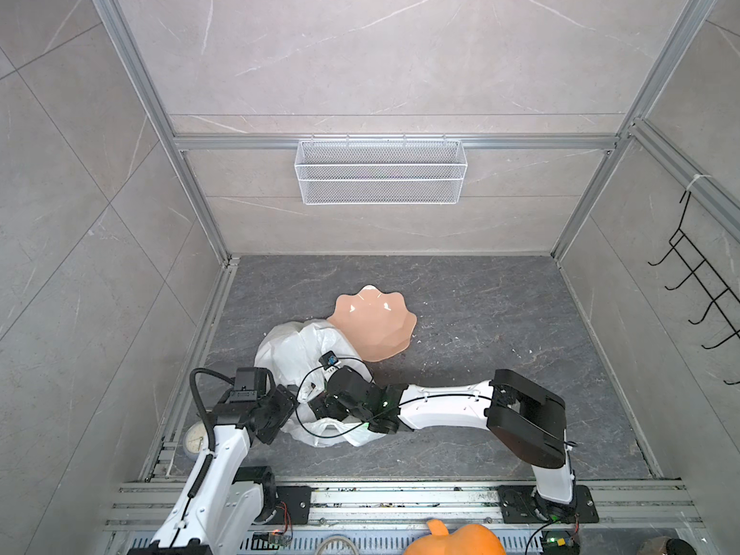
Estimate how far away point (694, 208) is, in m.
0.755
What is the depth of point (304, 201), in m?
0.959
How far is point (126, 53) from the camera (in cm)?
76.2
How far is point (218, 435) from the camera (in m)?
0.549
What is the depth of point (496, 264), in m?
1.212
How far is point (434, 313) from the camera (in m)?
1.077
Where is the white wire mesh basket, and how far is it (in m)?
(425, 175), 0.897 m
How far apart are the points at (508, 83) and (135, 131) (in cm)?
89.1
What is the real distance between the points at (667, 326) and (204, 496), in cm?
100.7
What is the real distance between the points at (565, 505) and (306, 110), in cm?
101.3
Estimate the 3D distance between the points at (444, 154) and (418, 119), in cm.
11.6
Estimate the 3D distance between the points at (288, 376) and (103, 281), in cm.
43.1
